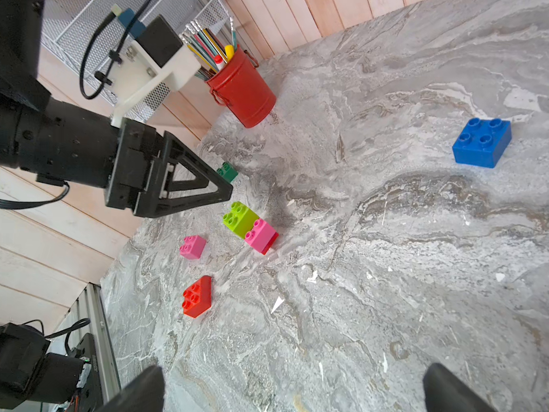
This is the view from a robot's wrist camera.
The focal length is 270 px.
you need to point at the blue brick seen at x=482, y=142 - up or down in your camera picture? Up from the camera's view.
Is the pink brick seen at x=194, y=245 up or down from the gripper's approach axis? For pointing at the pink brick seen at x=194, y=245, the required vertical shift in the gripper's frame is down.
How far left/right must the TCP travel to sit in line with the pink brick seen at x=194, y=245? 17 cm left to line up with the pink brick seen at x=194, y=245.
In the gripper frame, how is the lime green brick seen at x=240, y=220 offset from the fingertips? Using the gripper's own axes, the move from the fingertips to the lime green brick seen at x=240, y=220 is 7 cm left, 5 cm down and 23 cm forward.
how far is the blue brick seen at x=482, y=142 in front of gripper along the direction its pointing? 17 cm along the approach axis.
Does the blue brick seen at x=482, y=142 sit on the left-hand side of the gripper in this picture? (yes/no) no
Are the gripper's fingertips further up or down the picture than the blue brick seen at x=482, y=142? The gripper's fingertips are further down in the picture.
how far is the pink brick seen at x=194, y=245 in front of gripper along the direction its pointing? Looks like 32 cm.
